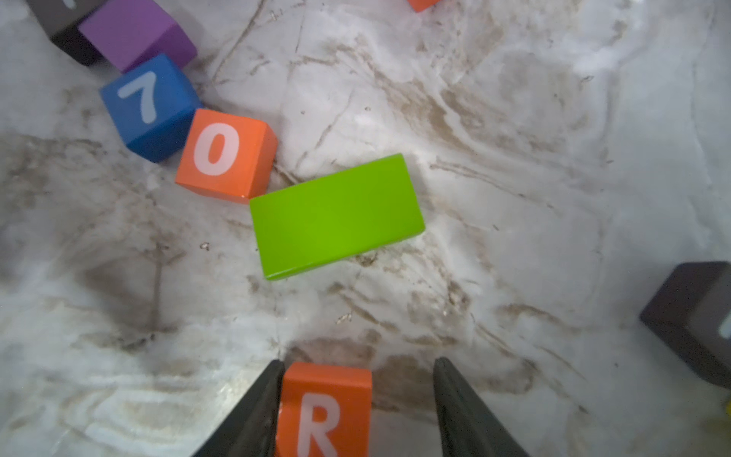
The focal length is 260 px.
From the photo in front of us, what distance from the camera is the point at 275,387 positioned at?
7.9 cm

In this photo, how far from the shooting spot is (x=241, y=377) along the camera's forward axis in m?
0.099

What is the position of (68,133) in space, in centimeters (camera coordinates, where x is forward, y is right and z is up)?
(11.6, -13.2, 4.0)

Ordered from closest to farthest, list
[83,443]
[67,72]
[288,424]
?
[288,424], [83,443], [67,72]

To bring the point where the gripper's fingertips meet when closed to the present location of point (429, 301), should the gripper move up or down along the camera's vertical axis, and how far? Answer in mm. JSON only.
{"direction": "up", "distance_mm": 23}

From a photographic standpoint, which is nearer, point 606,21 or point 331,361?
point 331,361

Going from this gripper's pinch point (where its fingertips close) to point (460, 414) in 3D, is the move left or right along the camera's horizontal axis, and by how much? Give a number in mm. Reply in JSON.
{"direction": "right", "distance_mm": 26}

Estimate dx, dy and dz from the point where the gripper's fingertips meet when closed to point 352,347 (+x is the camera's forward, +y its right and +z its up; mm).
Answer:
(5, -4, 7)

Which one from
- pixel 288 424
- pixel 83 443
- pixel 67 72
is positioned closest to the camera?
pixel 288 424

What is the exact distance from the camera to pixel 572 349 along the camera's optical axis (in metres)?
0.099

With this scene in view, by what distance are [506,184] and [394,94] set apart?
0.203 ft

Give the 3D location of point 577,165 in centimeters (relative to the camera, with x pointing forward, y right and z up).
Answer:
(11.1, 9.4, 2.5)

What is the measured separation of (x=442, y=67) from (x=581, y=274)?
0.102 metres

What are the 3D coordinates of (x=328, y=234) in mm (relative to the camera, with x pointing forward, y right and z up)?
(92, -11, -2)

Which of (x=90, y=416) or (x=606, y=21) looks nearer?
(x=90, y=416)

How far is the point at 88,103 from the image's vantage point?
0.389 feet

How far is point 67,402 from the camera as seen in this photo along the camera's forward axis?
3.85 inches

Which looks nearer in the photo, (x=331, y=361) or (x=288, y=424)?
(x=288, y=424)

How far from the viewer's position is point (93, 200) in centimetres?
11.1

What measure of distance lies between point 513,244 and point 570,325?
3.5 cm

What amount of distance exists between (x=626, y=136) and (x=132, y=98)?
0.208 metres

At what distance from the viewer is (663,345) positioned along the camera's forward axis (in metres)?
0.099

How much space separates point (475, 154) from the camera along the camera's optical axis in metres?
0.112

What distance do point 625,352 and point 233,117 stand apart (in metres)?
0.173

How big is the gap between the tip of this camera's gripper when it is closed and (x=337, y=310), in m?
0.023

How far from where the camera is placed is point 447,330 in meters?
0.100

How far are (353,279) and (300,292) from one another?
0.022 metres
